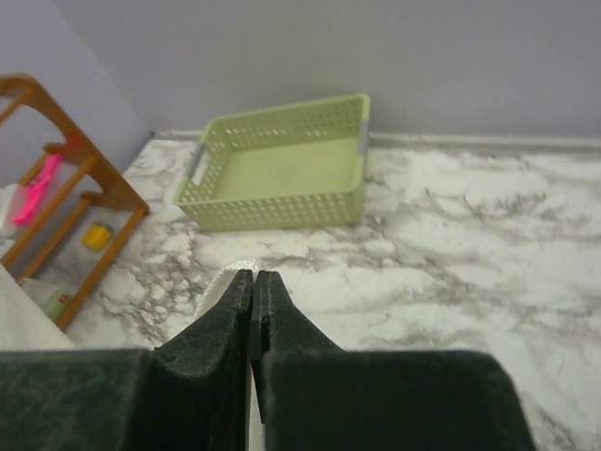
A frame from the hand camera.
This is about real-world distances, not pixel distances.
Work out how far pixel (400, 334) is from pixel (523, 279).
Around 15.3 cm.
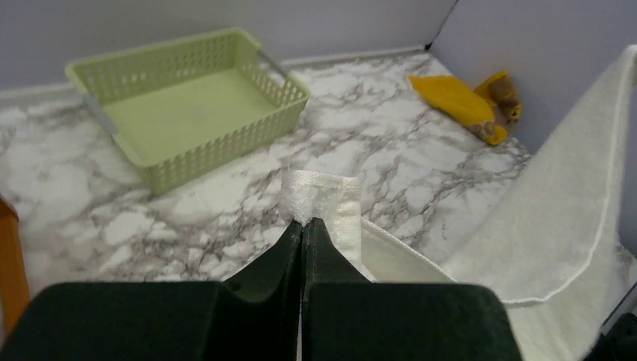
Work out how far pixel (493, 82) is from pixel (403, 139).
Around 35.5 cm.
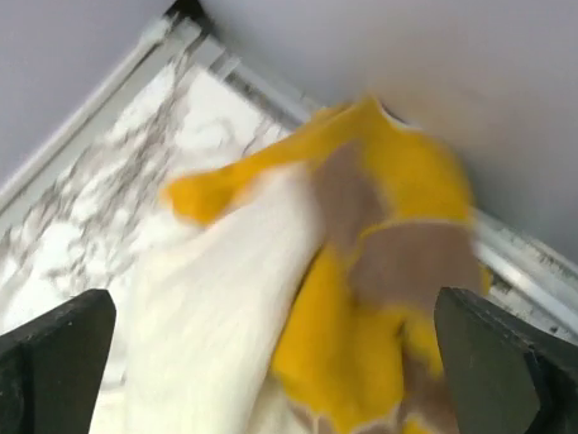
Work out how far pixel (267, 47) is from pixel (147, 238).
Around 17.0 cm.
